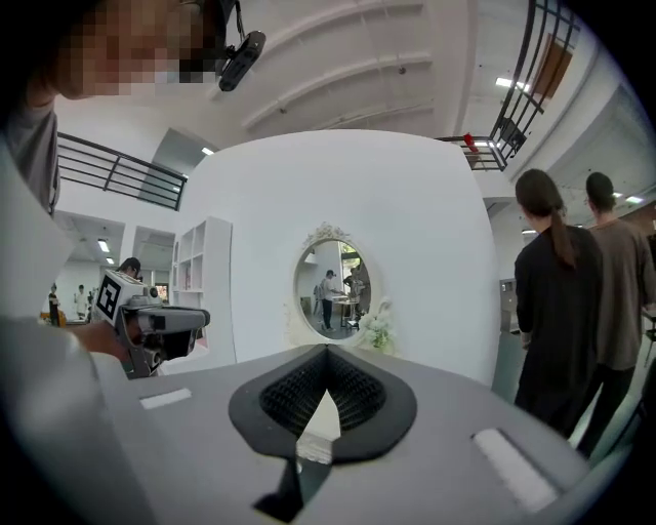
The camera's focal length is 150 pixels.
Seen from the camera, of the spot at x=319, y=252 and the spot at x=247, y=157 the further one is the spot at x=247, y=157.
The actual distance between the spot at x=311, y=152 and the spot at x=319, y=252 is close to 0.812 m.
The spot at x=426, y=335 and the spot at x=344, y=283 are 0.510 m apart.
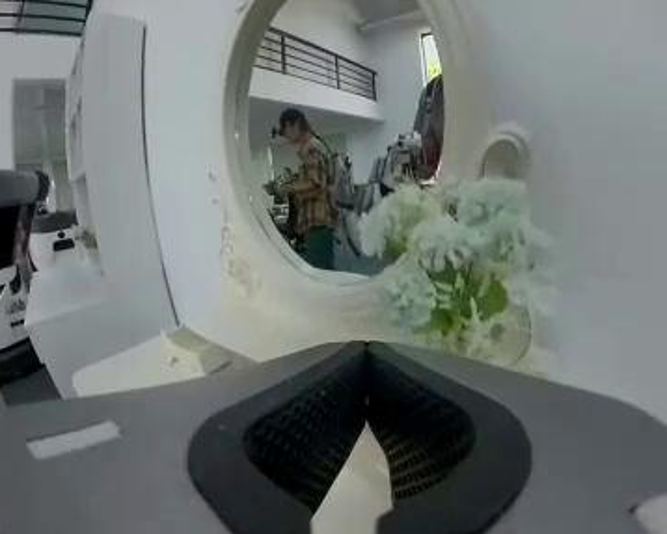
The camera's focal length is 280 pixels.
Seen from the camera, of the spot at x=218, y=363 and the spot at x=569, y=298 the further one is the spot at x=218, y=363.
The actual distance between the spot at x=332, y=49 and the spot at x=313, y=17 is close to 0.077 m.
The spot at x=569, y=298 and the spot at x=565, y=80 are 0.271 m apart.
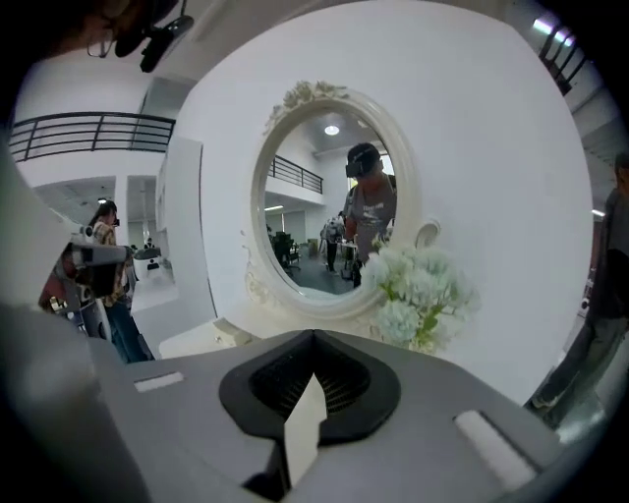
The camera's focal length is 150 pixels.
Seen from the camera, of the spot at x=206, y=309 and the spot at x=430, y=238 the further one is the spot at x=206, y=309.
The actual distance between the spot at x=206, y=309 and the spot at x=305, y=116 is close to 1.368 m.
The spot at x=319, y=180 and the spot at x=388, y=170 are 0.194 m apart.
